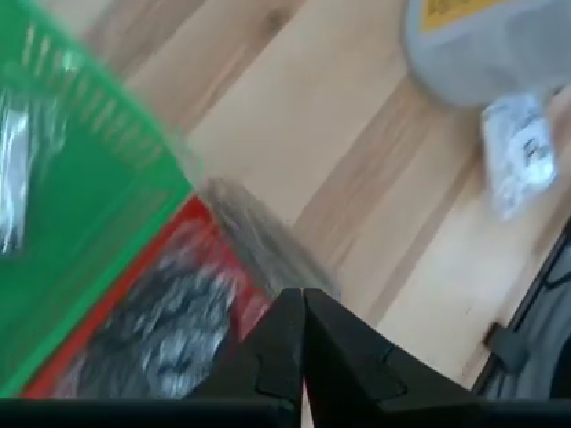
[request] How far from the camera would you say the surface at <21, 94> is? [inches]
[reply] 8.4 in from the camera.
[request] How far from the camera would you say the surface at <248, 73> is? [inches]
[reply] 10.9 in from the camera.
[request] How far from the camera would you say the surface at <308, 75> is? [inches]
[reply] 11.7 in from the camera.
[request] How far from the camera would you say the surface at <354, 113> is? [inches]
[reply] 12.4 in from the camera.
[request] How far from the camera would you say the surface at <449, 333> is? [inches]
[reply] 14.6 in from the camera.
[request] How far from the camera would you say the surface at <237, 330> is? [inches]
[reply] 9.7 in from the camera.
